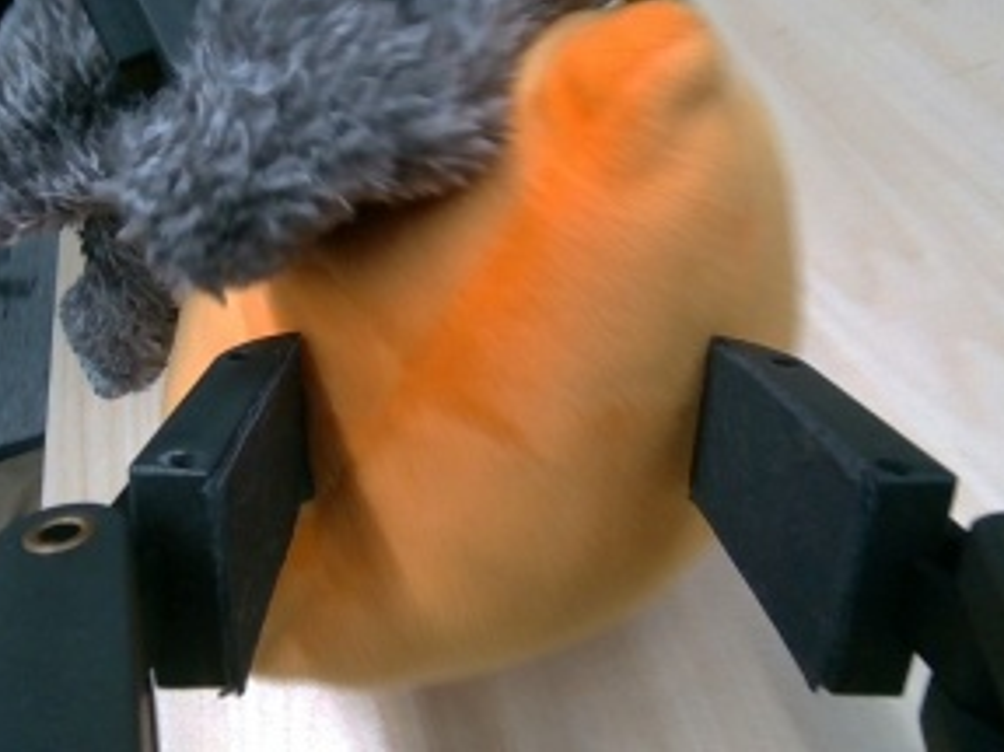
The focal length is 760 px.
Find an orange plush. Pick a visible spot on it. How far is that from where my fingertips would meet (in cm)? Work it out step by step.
Where the fingertips would meet: at (486, 376), depth ~ 11.2 cm
Orange plush: at (512, 306), depth ~ 10.5 cm
Forward = object depth - fingertip depth = 10.5 - 11.2 = -0.7 cm
Right of the fingertips ~ 0.3 cm
Down from the fingertips ~ -1.0 cm
Distance = sqrt(forward**2 + right**2 + down**2) = sqrt((-0.7)**2 + 0.3**2 + (-1.0)**2) = 1.3 cm
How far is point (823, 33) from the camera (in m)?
0.288
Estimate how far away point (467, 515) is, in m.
0.111
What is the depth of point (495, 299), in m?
0.105
